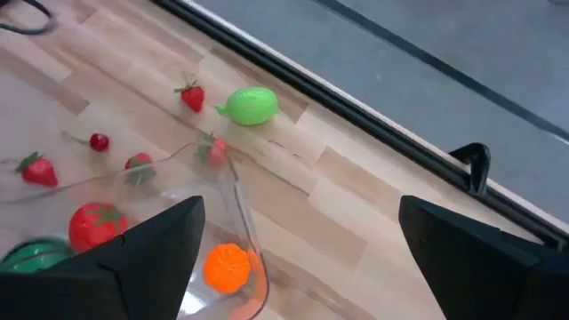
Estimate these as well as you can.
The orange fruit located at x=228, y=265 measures 5 cm across.
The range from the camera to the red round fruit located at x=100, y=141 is 36 cm.
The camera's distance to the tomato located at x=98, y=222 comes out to 30 cm.
